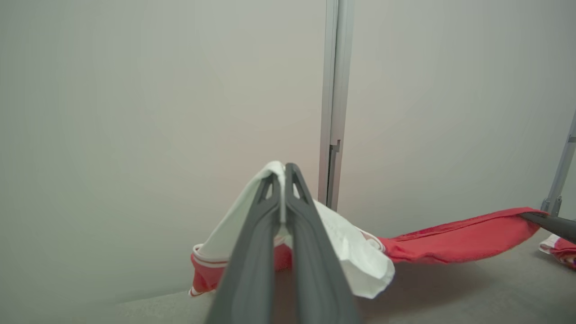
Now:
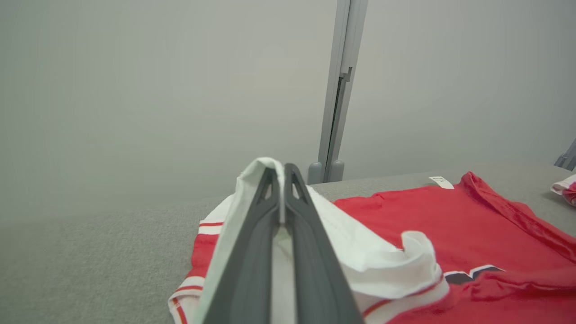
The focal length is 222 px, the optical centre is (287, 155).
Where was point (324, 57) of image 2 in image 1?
[314, 132]
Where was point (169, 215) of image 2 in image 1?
[176, 309]
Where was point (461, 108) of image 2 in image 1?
[442, 166]
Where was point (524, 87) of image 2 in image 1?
[496, 143]
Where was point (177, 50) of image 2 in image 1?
[182, 134]
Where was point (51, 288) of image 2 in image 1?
out of view
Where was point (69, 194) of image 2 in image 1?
[60, 276]
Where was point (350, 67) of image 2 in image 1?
[338, 140]
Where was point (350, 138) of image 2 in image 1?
[345, 201]
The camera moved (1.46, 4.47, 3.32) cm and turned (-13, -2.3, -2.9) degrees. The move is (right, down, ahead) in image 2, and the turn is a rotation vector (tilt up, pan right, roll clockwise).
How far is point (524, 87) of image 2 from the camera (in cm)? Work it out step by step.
Match in image 1: (496, 143)
Lens distortion: too large to triangulate
Estimated depth ≈ 66.0 cm
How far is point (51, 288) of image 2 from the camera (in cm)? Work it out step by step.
Match in image 1: out of view, so can't triangulate
Estimated depth ≈ 18.6 cm
